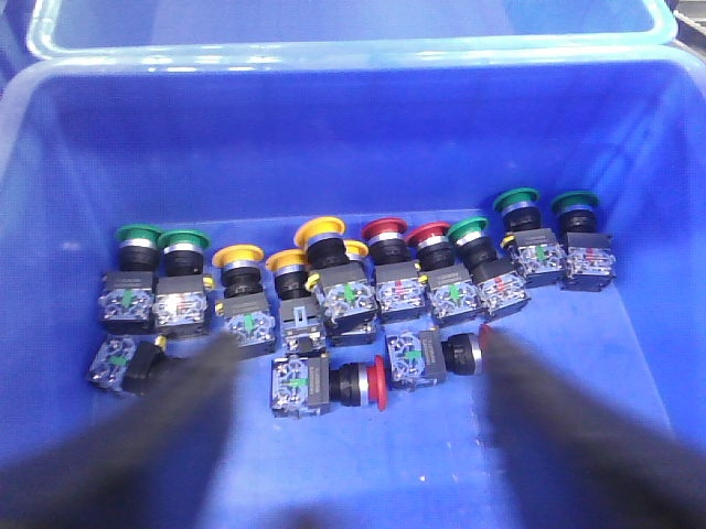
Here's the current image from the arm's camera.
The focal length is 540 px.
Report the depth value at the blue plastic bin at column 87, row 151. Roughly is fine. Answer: 36 cm
